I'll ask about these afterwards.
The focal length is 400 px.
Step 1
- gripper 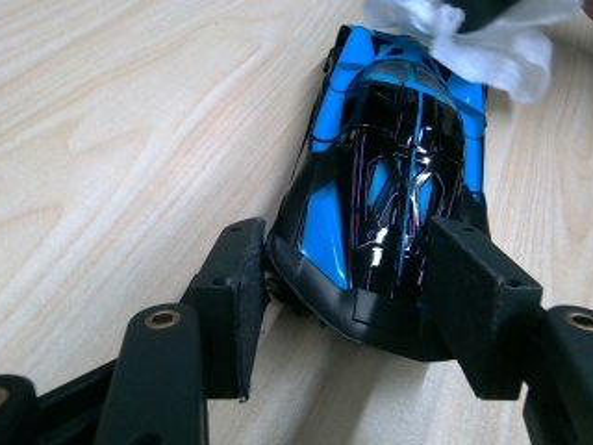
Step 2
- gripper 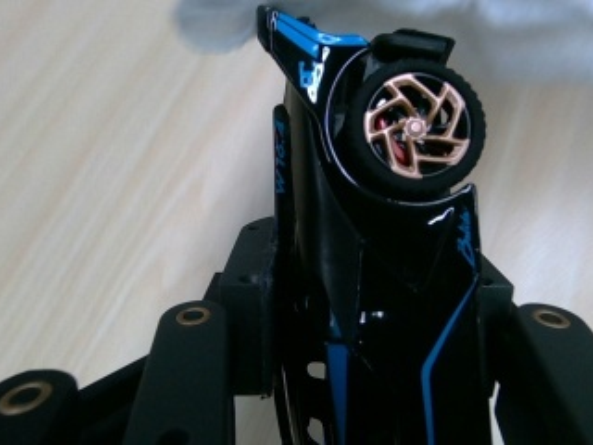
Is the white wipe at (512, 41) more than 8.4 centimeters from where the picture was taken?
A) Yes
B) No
A
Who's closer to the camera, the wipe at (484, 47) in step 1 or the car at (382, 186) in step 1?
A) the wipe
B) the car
B
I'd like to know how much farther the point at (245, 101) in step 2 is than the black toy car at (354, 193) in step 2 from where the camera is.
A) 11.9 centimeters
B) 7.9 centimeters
A
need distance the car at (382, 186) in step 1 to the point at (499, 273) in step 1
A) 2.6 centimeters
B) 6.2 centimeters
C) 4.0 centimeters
C
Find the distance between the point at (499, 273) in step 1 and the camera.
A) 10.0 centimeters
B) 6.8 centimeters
B
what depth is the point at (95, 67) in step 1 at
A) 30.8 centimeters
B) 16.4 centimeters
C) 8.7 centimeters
B
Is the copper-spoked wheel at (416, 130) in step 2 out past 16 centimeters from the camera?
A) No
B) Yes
A
